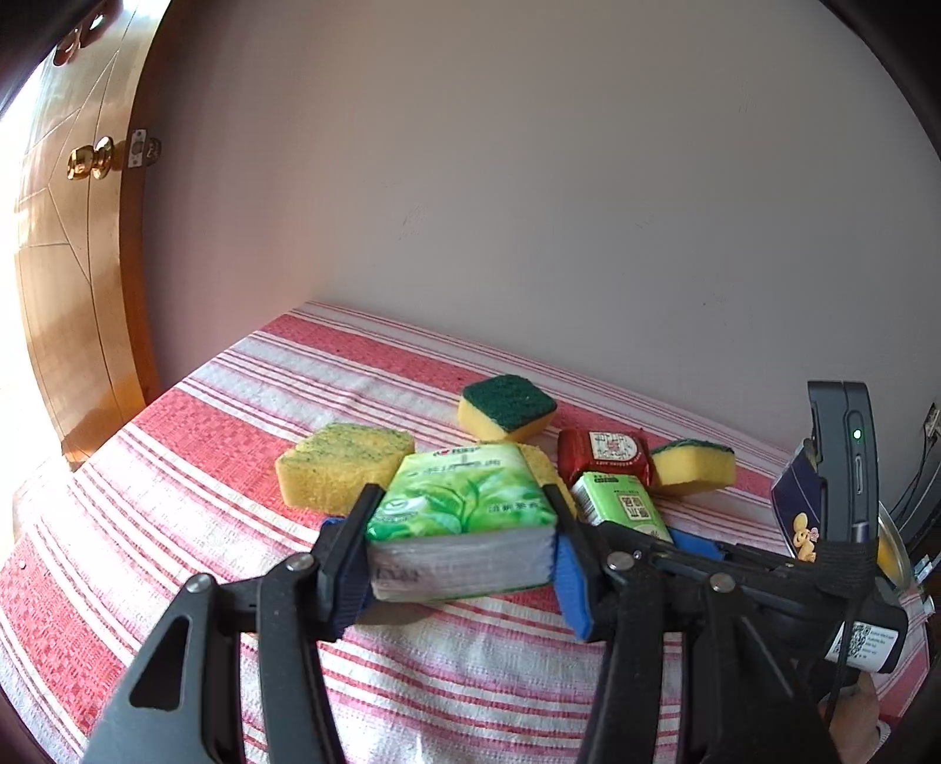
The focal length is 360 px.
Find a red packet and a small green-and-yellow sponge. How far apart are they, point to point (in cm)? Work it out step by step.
Red packet: at (583, 449), depth: about 24.1 cm
Small green-and-yellow sponge: at (507, 406), depth: about 25.3 cm
Gap in the image plane: about 6.1 cm
Depth gap = 25.3 - 24.1 = 1.2 cm
Total distance = sqrt(gap in the image plane^2 + depth gap^2) = sqrt(6.1^2 + 1.2^2) = 6.2 cm
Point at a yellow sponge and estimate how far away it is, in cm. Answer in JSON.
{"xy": [328, 468], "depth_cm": 15.5}
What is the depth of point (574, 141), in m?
0.292
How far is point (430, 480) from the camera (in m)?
0.118
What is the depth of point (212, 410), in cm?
21.3
